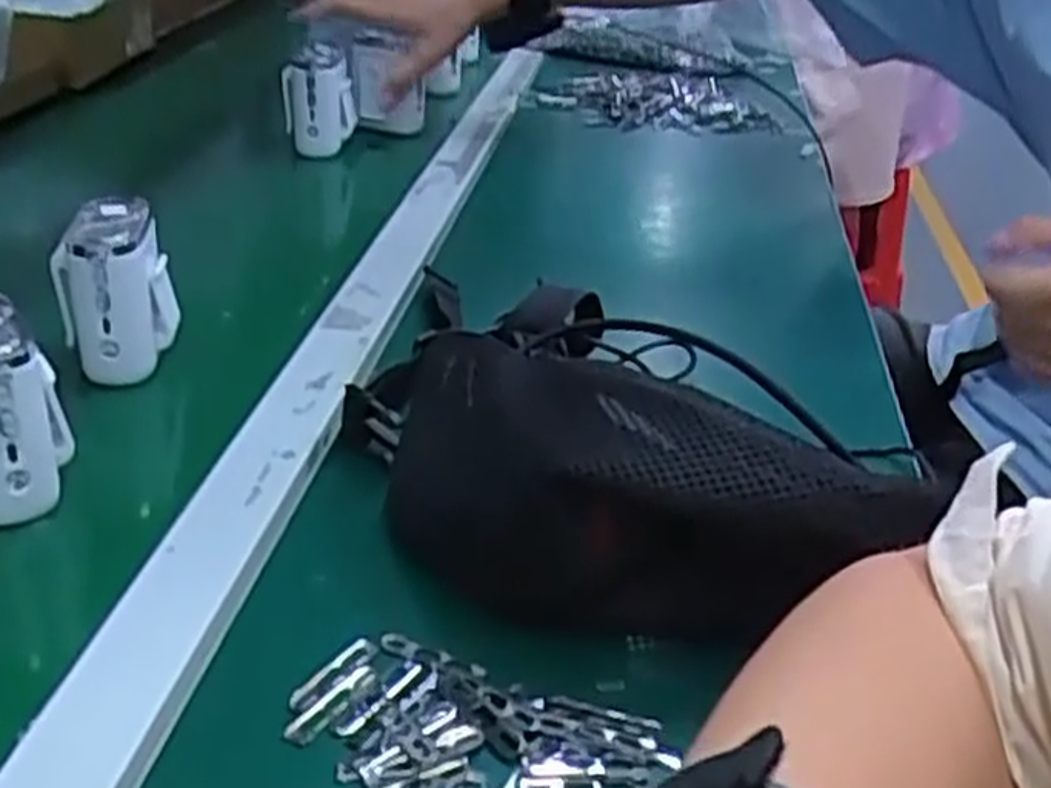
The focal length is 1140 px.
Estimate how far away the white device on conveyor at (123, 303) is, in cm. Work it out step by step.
Opposite edges: (94, 199), (136, 384)
Physical size ≈ 10.3 cm
Size in the image = sqrt((136 - 94)^2 + (384 - 199)^2) = 190 px
Distance = focal length * physical size / size in the image = 1140 * 10.3 / 190 = 61.8 cm
